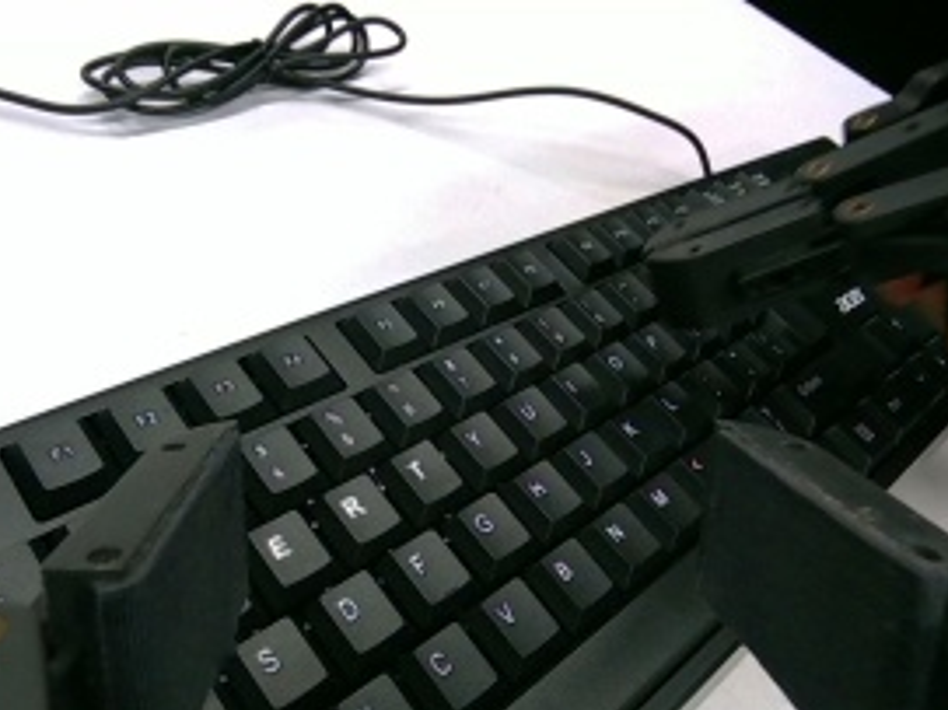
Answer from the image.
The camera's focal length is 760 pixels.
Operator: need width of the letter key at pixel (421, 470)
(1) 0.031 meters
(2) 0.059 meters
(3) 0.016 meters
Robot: 3
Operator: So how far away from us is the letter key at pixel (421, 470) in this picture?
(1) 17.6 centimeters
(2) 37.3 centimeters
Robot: 1
